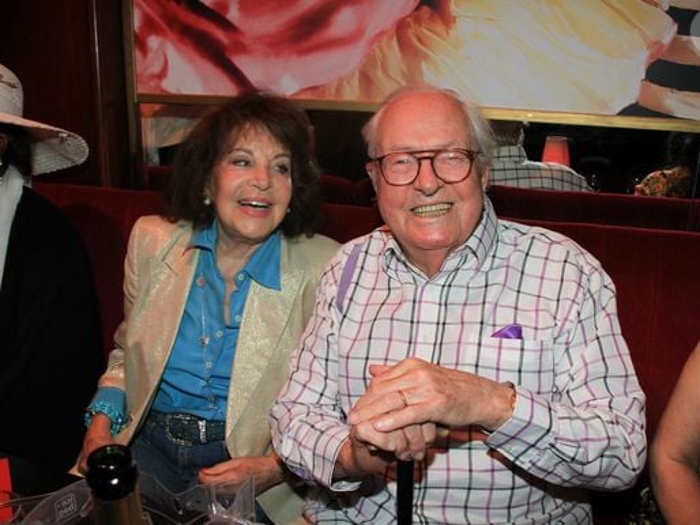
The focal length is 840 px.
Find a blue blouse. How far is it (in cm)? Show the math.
Location: (203, 336)
Edge pixels: (116, 431), (274, 233)
Span in the image = sqrt((274 - 116)**2 + (431 - 233)**2) = 253 px
Actual span ~ 41.0 cm
Depth = focal length * actual span / span in the image = 840 * 41.0 / 253 = 136.1 cm
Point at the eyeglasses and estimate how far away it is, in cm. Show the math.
Location: (413, 163)
Edge pixels: (372, 162), (471, 162)
Span in the image = 471 - 372 = 99 px
Actual span ~ 13.5 cm
Depth = focal length * actual span / span in the image = 840 * 13.5 / 99 = 114.5 cm
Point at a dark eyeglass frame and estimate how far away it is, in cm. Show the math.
Location: (425, 157)
Edge pixels: (368, 163), (474, 159)
Span in the image = sqrt((474 - 368)**2 + (163 - 159)**2) = 106 px
Actual span ~ 14.3 cm
Depth = focal length * actual span / span in the image = 840 * 14.3 / 106 = 113.3 cm
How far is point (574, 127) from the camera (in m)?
1.664
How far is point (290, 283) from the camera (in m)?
1.350
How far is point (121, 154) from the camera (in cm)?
201.2
